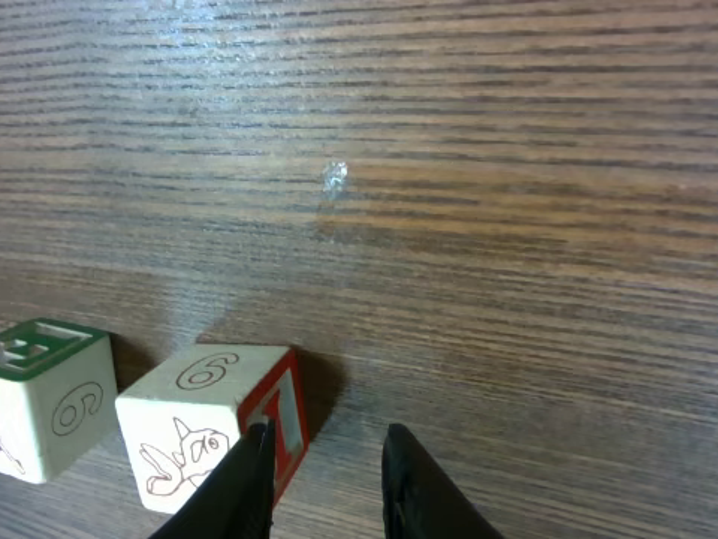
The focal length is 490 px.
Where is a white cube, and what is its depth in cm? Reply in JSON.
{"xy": [225, 387], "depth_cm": 10.2}
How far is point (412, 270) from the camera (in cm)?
10.4
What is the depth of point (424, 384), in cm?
11.1
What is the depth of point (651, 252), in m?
0.088
